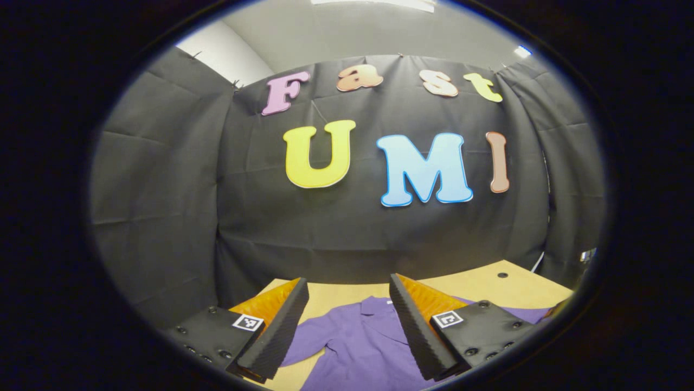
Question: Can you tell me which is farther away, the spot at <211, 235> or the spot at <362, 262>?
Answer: the spot at <211, 235>

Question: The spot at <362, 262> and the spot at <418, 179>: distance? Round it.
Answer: 44 cm

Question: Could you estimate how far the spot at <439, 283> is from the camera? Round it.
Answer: 57 cm

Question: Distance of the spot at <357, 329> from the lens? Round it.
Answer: 35 cm

